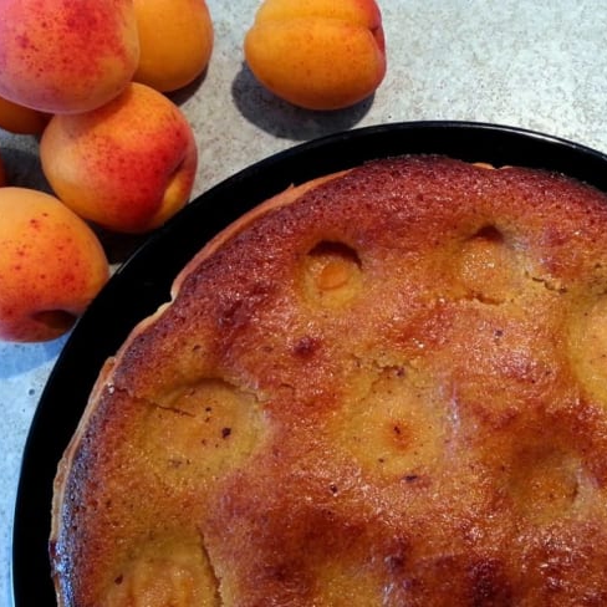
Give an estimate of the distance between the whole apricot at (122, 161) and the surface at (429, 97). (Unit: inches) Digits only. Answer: 4.5
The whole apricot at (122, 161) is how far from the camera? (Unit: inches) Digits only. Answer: 16.6
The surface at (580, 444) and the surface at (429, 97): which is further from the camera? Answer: surface at (429, 97)
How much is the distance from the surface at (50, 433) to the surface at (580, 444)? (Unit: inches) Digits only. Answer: 6.8
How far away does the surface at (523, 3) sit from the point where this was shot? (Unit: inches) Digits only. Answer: 18.9
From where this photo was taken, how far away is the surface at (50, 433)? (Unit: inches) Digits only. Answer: 17.0
